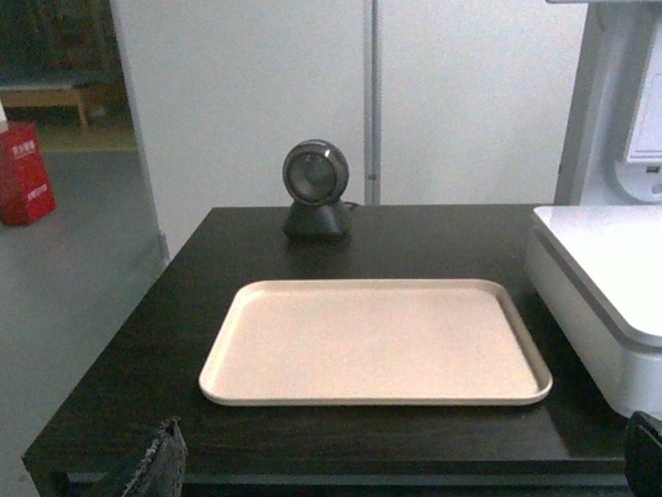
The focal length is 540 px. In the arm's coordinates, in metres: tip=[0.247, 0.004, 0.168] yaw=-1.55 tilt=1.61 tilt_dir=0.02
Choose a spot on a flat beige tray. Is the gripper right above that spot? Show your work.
Flat beige tray: at (374, 341)
Where the gripper would land: below the image
Gap right in the image ≈ 0.013 m
Gap up in the image ≈ 0.379 m
Image right, in the arm's axes = (cos(yaw), sin(yaw)) = (cos(-1.55), sin(-1.55)) = (0.021, -1.000)
Image up, in the arm's axes = (-sin(yaw), cos(yaw)) = (1.000, 0.021)
Move = gap right * image right + gap up * image up = 0.013 * (0.021, -1.000) + 0.379 * (1.000, 0.021) = (0.379, -0.005) m
Goal = tip + move = (0.247, 0.004) + (0.379, -0.005) = (0.626, -0.001) m
Distance to move = sqrt(0.379^2 + (-0.005)^2) = 0.379 m
Lined up (within 0.02 m)? 0.379 >= 0.02, so no
